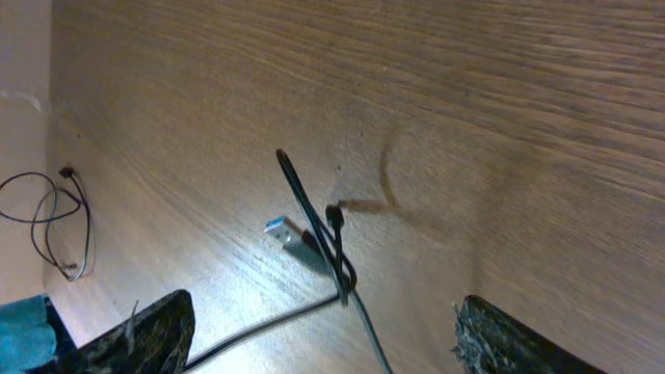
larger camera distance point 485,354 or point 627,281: point 627,281
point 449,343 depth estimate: 0.188 metres
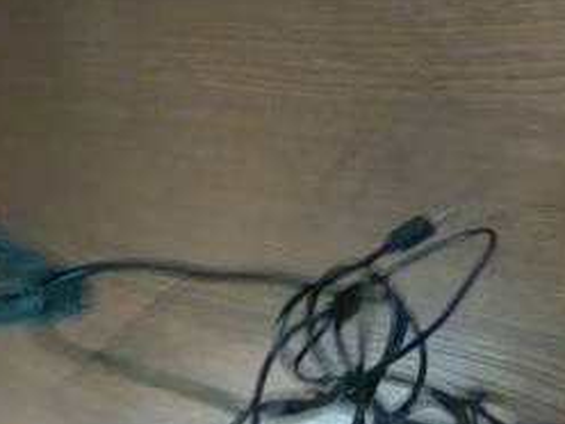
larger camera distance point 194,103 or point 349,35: point 194,103
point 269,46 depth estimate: 0.530 metres
